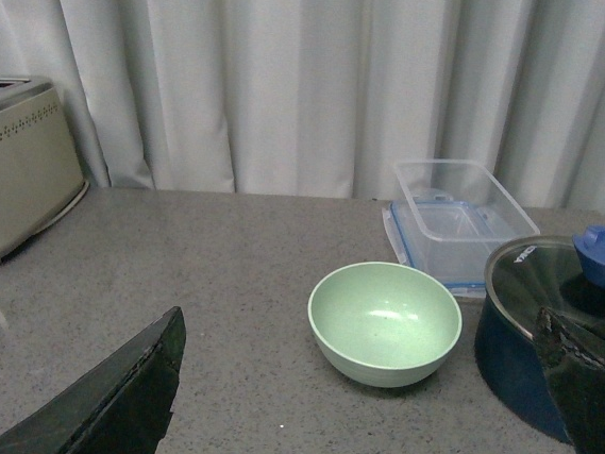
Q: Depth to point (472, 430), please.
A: ~33.7 centimetres
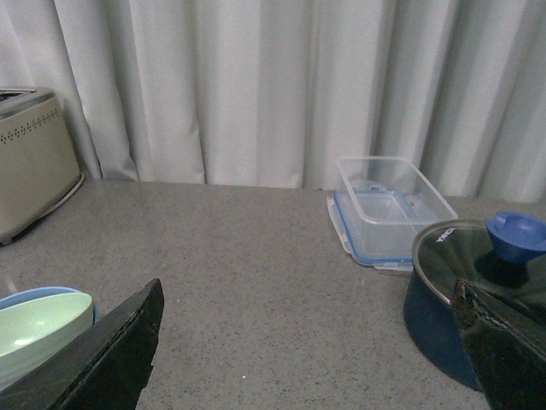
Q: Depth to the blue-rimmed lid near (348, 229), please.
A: ~52.6 centimetres
